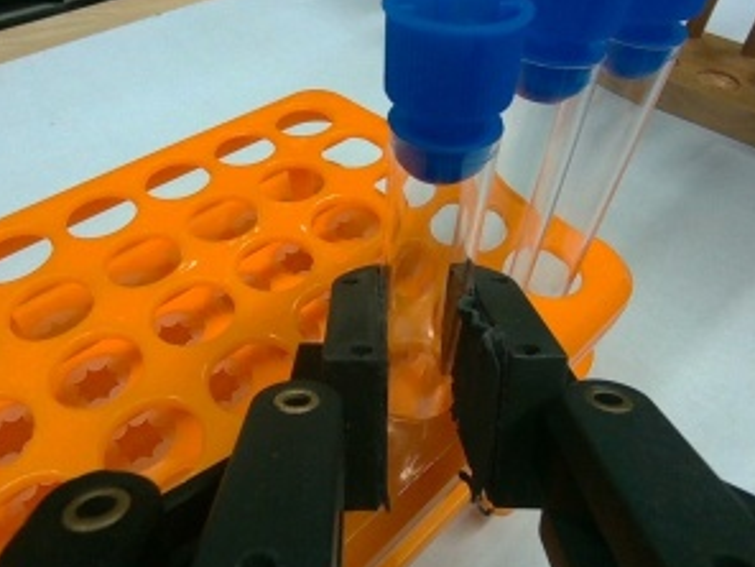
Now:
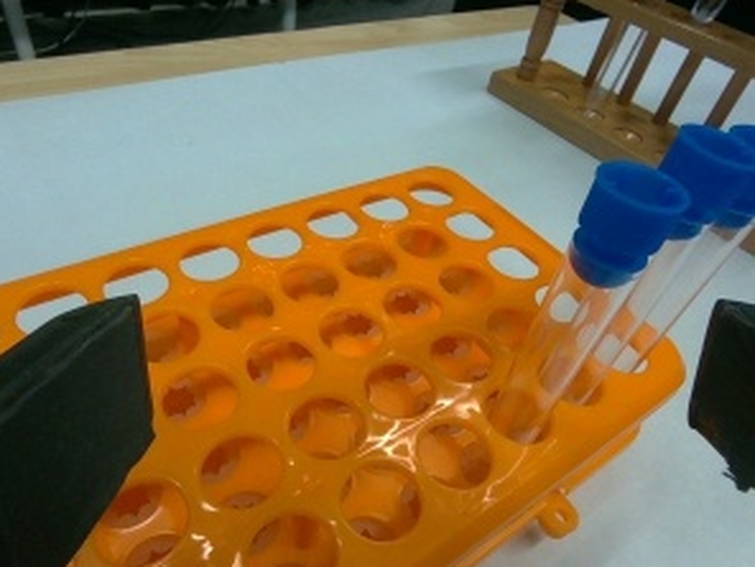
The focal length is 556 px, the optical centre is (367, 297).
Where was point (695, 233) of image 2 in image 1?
[582, 84]
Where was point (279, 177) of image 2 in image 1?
[157, 143]
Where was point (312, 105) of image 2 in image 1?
[194, 57]
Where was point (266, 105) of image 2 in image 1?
[141, 66]
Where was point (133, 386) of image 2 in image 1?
on the gripper
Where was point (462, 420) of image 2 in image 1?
hidden
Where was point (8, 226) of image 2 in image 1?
out of view
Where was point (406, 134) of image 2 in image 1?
[305, 68]
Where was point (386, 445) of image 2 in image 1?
hidden
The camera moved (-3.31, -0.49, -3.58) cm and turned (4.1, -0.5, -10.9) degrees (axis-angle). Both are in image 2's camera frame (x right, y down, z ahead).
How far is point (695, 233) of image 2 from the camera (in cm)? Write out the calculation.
Match in image 1: (582, 84)
Lens distortion: small
Without the rotation = (582, 84) rotated by (-4.1, 0.5, 10.9) degrees = (615, 171)
Parallax in x = 615 − 695 = -80 px
Pixels from centre = 615 − 367 = 248 px
Depth = (focal length × move right − pixels from centre × move ahead) / parallax = (556 × (-3.31) − 248 × (-3.58)) / (-80) = (-1840.36 − (-887.84)) / (-80) = -952.52 / (-80) = 11.9 cm
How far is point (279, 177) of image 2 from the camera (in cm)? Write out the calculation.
Match in image 1: (157, 143)
Lens distortion: small
Without the rotation = (157, 143) rotated by (-4.1, 0.5, 10.9) degrees = (195, 150)
Parallax in x = 195 − 279 = -84 px
Pixels from centre = 195 − 367 = -172 px
Depth = (focal length × move right − pixels from centre × move ahead) / parallax = (556 × (-3.31) − (-172) × (-3.58)) / (-84) = (-1840.36 − 615.76) / (-84) = -2456.12 / (-84) = 29.2 cm
